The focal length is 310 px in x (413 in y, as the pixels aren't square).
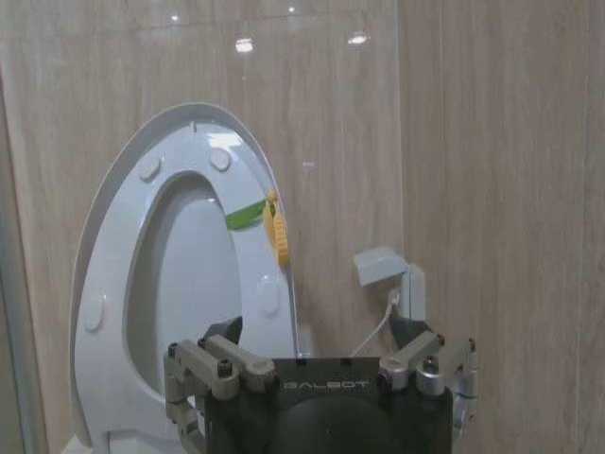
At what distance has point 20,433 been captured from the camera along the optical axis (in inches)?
33.30

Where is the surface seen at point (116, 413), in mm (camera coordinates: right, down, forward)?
(-320, 230, 511)

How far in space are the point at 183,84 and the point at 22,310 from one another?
65.3 cm

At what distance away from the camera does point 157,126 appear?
0.59 m

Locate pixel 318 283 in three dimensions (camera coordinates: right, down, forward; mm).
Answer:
(32, 108, 859)

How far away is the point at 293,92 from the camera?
2.699ft

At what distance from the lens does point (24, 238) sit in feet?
2.77

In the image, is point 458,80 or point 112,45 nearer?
point 458,80

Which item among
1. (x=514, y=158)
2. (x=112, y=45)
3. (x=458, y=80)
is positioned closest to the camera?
(x=514, y=158)

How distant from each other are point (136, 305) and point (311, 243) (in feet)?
1.47

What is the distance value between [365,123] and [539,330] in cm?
57.3

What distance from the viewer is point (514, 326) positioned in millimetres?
405

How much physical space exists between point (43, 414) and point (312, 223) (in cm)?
85.4

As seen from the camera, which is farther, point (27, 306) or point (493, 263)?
point (27, 306)

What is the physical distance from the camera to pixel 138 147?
0.58 meters

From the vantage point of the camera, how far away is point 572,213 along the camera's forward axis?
1.034 feet

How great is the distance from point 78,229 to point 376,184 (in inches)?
32.54

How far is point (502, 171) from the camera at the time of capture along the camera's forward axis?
42.1 cm

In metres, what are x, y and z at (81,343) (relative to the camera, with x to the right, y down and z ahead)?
(-0.378, 0.142, 0.510)

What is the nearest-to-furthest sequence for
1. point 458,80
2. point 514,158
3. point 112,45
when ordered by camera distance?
point 514,158 < point 458,80 < point 112,45

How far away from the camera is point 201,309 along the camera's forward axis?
56.8 cm

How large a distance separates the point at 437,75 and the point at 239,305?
20.12 inches

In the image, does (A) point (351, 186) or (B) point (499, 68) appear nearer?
(B) point (499, 68)
